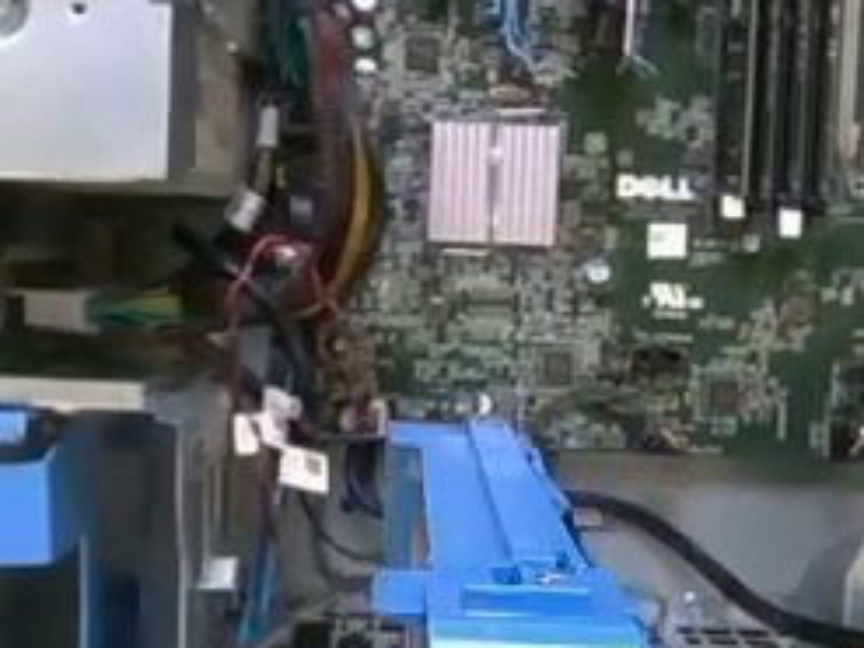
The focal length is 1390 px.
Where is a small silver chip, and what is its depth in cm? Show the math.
Position in the image: (498, 169)
Edge pixels: (428, 182), (557, 182)
Size in the image = 557 − 428 = 129 px
Actual size ≈ 4.5 cm
Distance from the camera = focal length × actual size ÷ size in the image = 1390 × 4.5 ÷ 129 = 48.5 cm
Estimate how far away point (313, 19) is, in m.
0.417
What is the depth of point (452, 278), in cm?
49.3
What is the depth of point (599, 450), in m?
0.501
